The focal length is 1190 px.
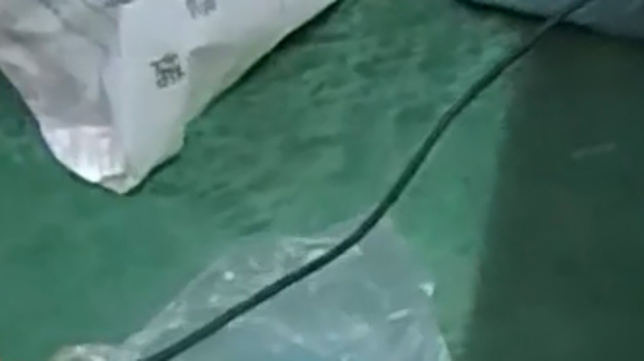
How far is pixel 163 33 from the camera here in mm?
1507

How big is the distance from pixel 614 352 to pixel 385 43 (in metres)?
0.602

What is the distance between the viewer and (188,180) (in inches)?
64.16

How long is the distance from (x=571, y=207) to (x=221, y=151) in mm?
481

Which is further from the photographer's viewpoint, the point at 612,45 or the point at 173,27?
the point at 612,45

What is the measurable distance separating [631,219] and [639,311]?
13.6 centimetres

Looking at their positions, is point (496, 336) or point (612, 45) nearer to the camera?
point (496, 336)

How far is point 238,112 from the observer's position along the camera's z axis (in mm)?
1715

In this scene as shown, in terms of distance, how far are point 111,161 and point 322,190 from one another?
289mm

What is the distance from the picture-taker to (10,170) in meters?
1.724

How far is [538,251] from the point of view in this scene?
1536mm

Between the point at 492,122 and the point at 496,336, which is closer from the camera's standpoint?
the point at 496,336

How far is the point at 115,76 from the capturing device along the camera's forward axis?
153.9 centimetres

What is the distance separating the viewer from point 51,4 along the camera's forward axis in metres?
1.508

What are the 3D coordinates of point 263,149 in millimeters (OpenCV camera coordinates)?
(-81, -43, 1652)

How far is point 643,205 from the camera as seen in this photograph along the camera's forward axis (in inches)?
60.79

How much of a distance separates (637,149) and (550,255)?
194 millimetres

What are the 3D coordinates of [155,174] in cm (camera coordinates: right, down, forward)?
(-22.9, -0.8, 163.2)

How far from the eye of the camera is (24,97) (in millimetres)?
1670

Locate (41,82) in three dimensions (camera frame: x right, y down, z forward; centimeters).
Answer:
(-38.3, -13.5, 161.5)

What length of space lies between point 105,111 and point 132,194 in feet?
0.399
